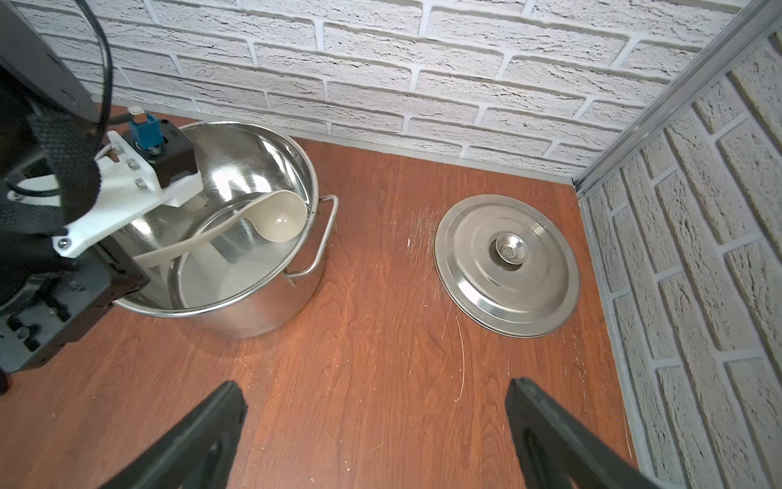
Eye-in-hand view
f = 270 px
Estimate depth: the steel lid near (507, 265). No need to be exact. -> 483 mm
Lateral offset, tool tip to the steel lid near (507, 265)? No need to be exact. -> 225 mm right
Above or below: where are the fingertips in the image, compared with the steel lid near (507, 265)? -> Below
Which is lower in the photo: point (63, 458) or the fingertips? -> Point (63, 458)
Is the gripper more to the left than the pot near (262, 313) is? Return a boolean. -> False
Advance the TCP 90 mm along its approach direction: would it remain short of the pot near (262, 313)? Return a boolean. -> True
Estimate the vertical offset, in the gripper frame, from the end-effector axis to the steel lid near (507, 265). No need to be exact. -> 164 mm down
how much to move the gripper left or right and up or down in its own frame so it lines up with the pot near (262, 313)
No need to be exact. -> 144 mm left, then 138 mm down
